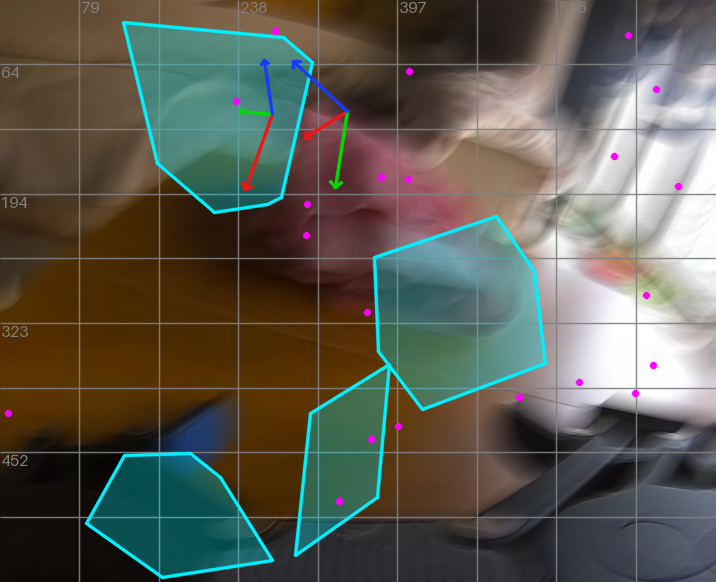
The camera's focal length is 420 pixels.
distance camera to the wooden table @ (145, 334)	18 cm
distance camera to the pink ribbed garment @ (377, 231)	22 cm
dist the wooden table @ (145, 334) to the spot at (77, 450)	11 cm
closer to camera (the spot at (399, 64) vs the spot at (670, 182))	The spot at (399, 64)
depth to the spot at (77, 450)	8 cm
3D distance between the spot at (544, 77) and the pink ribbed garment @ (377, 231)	110 cm
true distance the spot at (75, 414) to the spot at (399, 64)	141 cm
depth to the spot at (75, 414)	13 cm
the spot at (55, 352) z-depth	15 cm
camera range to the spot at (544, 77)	100 cm
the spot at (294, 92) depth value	115 cm
